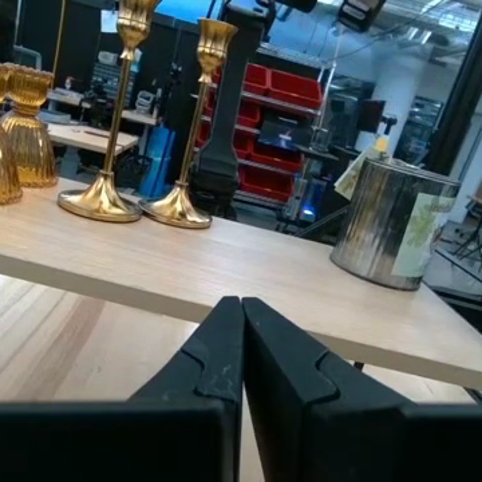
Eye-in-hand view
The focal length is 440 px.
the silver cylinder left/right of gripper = Right
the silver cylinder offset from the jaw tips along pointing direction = 21.9 cm
